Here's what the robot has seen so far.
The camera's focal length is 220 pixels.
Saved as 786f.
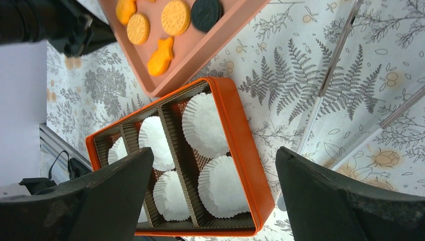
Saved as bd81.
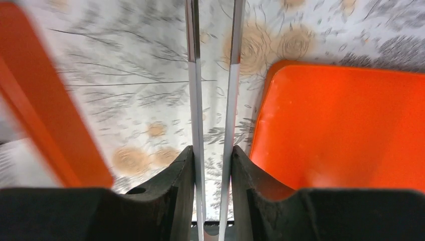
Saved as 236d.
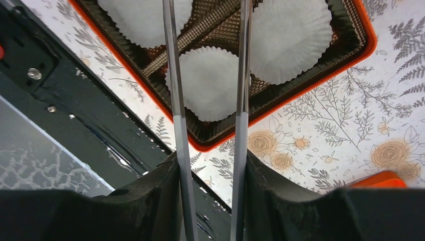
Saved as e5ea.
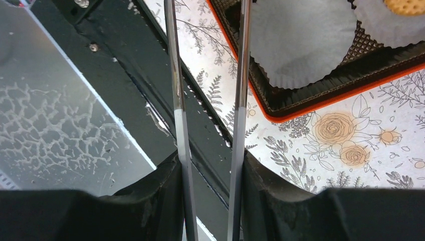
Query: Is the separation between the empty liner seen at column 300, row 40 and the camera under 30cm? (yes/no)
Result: Yes.
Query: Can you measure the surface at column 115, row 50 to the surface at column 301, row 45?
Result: 21.0cm.
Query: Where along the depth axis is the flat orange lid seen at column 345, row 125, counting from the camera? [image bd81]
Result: 22.4cm.
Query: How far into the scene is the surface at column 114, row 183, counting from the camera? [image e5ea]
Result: 36.5cm.
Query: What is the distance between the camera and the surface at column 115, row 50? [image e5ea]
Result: 25.9cm.
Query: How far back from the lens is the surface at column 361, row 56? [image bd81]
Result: 19.5cm.
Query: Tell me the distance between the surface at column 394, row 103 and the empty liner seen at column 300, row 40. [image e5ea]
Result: 11.3cm.
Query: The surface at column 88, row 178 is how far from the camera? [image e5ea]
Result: 37.7cm.
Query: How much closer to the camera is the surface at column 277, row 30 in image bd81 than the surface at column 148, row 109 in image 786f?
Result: 15.4cm.
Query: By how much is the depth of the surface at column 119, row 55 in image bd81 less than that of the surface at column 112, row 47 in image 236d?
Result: 2.8cm.
